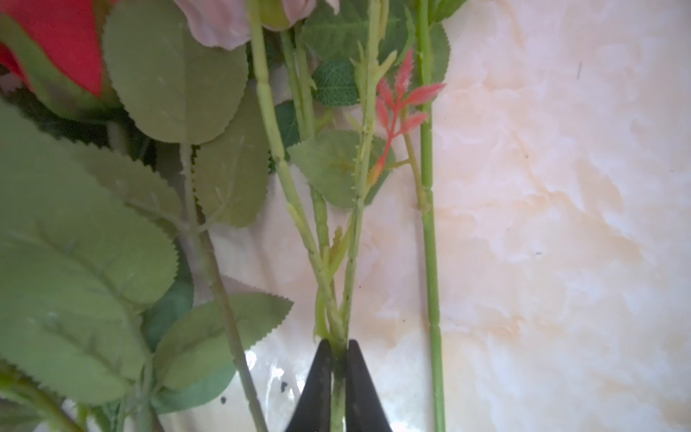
what is distance of the surface at (288, 36) to the camera
About 9.6 centimeters from the camera.
distance the surface at (589, 302) and the surface at (288, 36)
Straight line: 17.1 centimeters.
Does the gap between the lens and the surface at (220, 63) exceed 20 centimeters? True or false?
false
Which is at a greater distance from the camera, the surface at (117, 64) or the surface at (271, 366)?
The surface at (271, 366) is the more distant one.
Tell me the distance from the viewpoint to the surface at (378, 161).
The camera is 10.3 centimeters from the surface at (378, 161).
How far are the surface at (85, 82) and the surface at (271, 366) from each other?
Around 12.5 centimeters, point to point.
Find the distance between the surface at (85, 82) and the camera.
Looks like 8.0 centimeters.
Compute the depth of the surface at (589, 302) in camera coordinates.
Looks like 11.0 centimeters.
